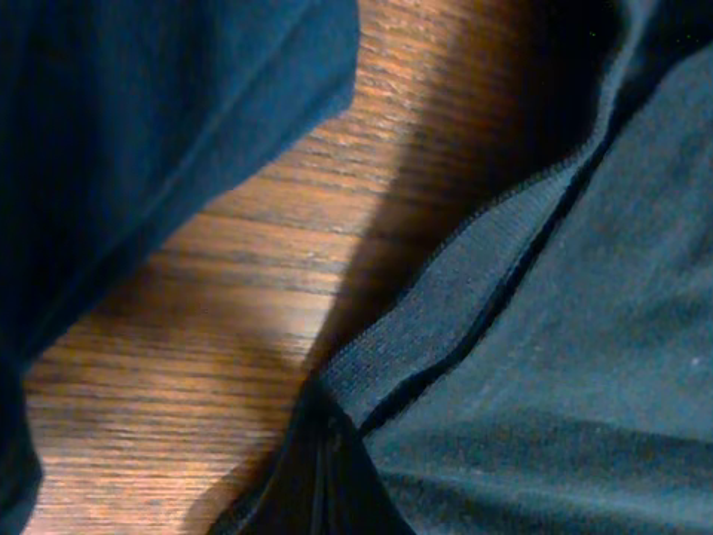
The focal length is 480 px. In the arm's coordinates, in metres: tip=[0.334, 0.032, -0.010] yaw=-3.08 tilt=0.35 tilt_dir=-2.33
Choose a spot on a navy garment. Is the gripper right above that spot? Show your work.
Navy garment: at (63, 118)
Spot straight below the gripper: (319, 426)
Error right in the image ~ -0.037 m
Error up in the image ~ 0.059 m
Image right, in the arm's axes = (cos(yaw), sin(yaw)) = (cos(-3.08), sin(-3.08)) = (-0.998, -0.062)
Image up, in the arm's axes = (-sin(yaw), cos(yaw)) = (0.062, -0.998)
Move = error right * image right + error up * image up = -0.037 * (-0.998, -0.062) + 0.059 * (0.062, -0.998) = (0.041, -0.057) m
New position = tip + move = (0.334, 0.032) + (0.041, -0.057) = (0.375, -0.025) m
Length of the move = sqrt(0.041**2 + (-0.057)**2) = 0.070 m
Lined up (within 0.02 m)? 0.070 >= 0.02, so no
